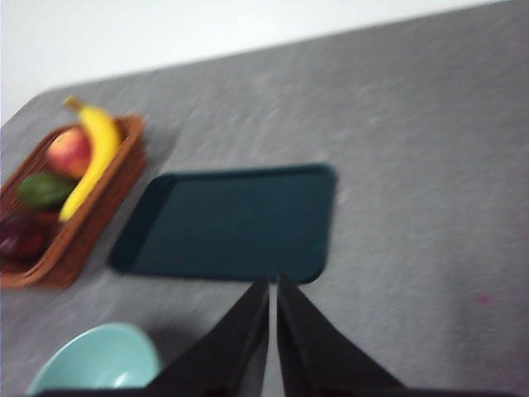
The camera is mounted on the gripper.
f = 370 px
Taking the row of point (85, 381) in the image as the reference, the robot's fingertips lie above it.
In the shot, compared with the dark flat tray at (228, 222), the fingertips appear lower.
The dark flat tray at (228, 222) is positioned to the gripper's left.
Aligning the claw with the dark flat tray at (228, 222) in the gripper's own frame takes 0.050 m left and 0.115 m down.
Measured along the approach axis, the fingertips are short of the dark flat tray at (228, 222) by 0.294 m.
